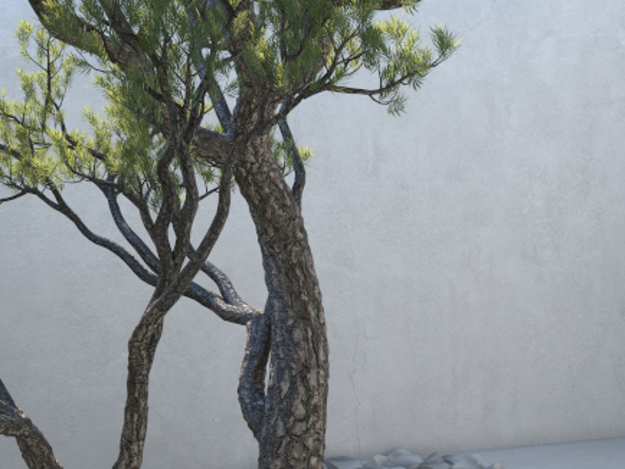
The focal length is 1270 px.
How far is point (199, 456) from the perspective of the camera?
231 inches

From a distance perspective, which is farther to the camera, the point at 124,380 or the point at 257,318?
the point at 124,380

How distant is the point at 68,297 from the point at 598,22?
2.94 m

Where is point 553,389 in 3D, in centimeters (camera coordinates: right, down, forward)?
(119, 77, 635)

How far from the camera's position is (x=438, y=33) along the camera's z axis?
216cm

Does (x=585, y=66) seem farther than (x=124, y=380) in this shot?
Yes

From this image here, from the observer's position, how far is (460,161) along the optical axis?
6.22m

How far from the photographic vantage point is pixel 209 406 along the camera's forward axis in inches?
231

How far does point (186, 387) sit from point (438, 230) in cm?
143

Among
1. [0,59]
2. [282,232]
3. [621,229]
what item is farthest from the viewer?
[621,229]

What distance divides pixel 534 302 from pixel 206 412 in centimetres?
172

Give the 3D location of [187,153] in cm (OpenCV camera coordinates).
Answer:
(-24, -15, 243)

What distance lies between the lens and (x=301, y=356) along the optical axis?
294cm

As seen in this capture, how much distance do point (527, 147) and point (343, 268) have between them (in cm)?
111

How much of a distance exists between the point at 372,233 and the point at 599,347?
132cm

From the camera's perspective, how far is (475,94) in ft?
20.5

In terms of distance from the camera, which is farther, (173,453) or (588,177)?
(588,177)

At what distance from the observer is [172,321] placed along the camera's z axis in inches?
230

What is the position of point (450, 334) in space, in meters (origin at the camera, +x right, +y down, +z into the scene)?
(0.67, 0.49, 6.20)

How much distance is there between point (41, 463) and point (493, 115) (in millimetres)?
3958

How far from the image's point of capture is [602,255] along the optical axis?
21.1 feet

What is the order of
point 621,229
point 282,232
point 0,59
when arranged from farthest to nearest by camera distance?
1. point 621,229
2. point 0,59
3. point 282,232

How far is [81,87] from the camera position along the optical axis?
572cm
